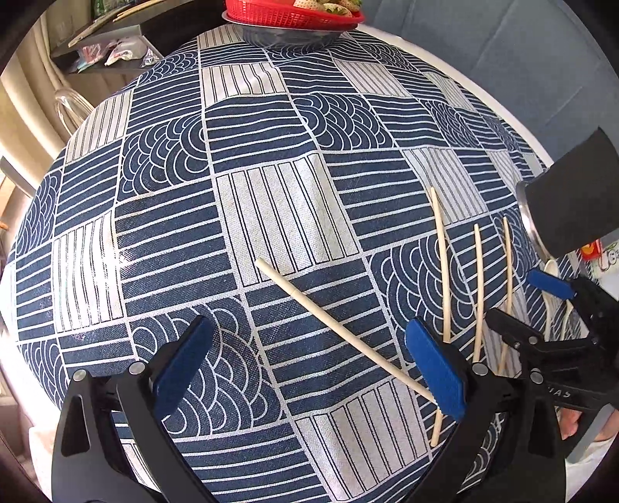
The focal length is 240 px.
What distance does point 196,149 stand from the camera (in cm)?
14.1

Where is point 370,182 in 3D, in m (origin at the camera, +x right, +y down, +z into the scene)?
(0.043, -0.048, 0.156)

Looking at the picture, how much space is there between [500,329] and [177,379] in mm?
198

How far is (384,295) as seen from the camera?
13.3cm

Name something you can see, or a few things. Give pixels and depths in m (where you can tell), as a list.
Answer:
- blue patterned tablecloth (270, 201): 0.139 m
- dark shelf (108, 46)

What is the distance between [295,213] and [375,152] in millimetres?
84

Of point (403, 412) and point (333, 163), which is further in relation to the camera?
point (333, 163)

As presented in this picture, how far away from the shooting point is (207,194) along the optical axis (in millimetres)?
133

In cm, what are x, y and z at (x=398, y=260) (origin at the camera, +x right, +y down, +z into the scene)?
(5.6, 0.5, 14.1)

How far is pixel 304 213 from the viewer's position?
139 millimetres

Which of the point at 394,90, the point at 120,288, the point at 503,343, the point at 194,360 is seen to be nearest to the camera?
the point at 194,360

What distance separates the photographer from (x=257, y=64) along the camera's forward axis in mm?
184

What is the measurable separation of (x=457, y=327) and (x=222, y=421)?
6.16 inches

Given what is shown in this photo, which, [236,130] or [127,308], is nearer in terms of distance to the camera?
[127,308]

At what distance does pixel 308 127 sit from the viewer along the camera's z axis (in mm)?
163

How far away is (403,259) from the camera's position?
142mm

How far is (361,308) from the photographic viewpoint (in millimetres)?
129

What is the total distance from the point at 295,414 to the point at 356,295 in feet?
0.25
